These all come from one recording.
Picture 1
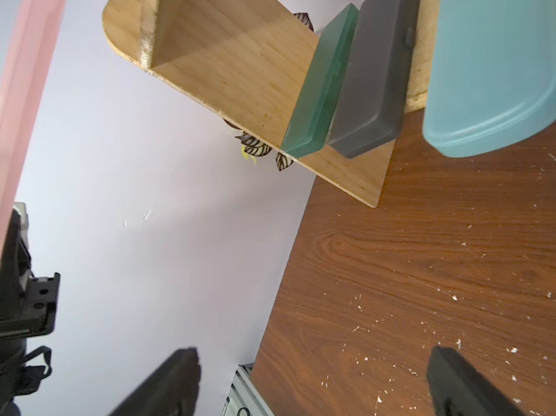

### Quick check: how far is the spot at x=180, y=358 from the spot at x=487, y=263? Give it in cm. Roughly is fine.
I get 38 centimetres.

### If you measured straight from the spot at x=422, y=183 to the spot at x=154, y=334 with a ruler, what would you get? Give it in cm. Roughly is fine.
Looks like 64 centimetres.

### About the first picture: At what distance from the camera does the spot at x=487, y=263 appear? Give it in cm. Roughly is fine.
Looks like 34 centimetres.

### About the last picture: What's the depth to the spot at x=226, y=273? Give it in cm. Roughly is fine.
It's about 76 centimetres away.

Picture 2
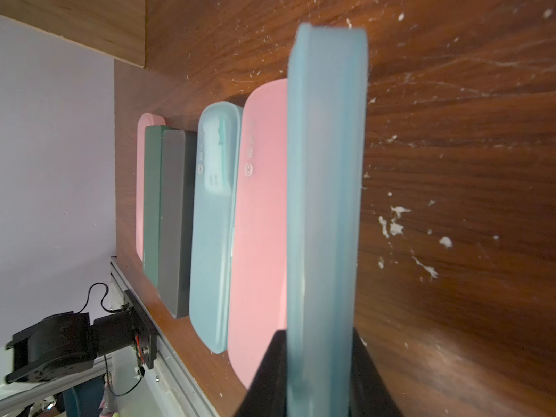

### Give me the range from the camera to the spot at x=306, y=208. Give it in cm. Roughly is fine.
The depth is 6 centimetres.

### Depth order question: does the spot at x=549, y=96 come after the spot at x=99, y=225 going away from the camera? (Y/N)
N

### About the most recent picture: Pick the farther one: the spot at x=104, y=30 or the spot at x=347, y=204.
The spot at x=104, y=30, it's more distant.

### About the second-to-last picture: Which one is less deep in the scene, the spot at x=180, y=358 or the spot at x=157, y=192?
The spot at x=180, y=358.

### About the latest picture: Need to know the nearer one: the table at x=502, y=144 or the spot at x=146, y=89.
The table at x=502, y=144, I think.

